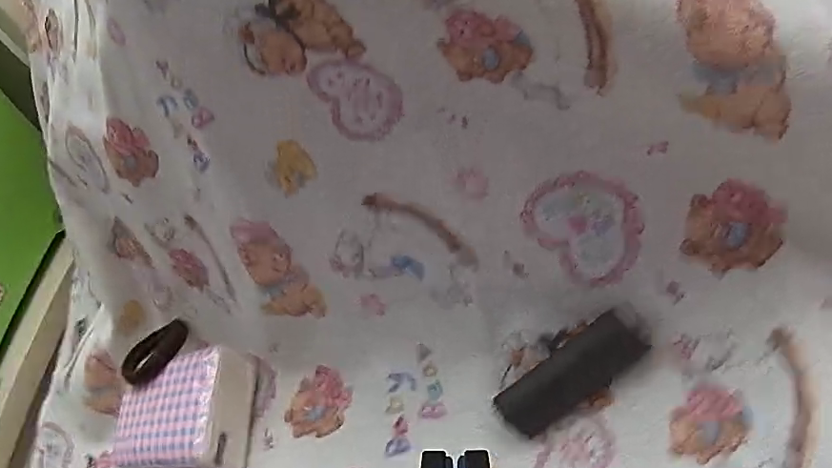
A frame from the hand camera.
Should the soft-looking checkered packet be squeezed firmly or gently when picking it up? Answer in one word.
Gently
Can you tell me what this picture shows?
A white cloth printed with teddy bears and hearts has a dark elongated object, a checkered packet and a dark ring-shaped item lying on it, with the tips of a gripper at the bottom edge.
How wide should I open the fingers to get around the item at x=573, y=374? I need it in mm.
18 millimetres
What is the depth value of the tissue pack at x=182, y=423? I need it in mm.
221 millimetres
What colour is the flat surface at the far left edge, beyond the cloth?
It is bright green.
